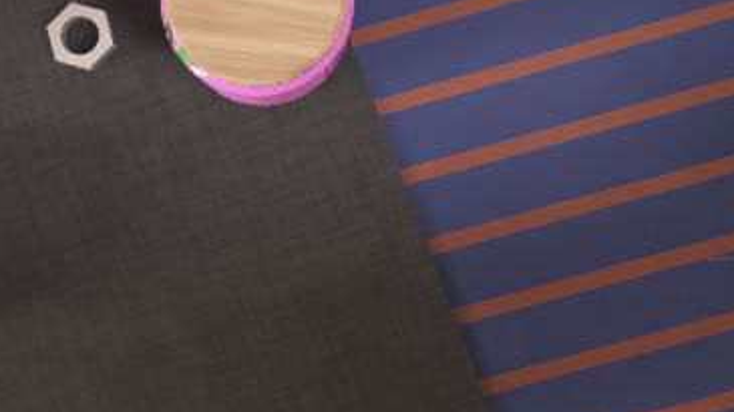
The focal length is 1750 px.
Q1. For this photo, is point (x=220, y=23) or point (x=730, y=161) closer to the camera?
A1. Looking at point (x=220, y=23) and point (x=730, y=161), the camera sits closer to point (x=220, y=23).

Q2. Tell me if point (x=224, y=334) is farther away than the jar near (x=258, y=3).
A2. yes

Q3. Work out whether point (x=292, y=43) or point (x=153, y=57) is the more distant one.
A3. Between point (x=153, y=57) and point (x=292, y=43), the one that lies farther from the camera is point (x=153, y=57).

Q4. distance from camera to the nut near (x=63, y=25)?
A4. Relative to the camera, the nut near (x=63, y=25) sits at a depth of 74.1 centimetres.

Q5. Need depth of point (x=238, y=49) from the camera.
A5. The depth at point (x=238, y=49) is 64.8 centimetres.

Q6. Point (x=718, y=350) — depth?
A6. The distance from the camera to point (x=718, y=350) is 76.7 centimetres.

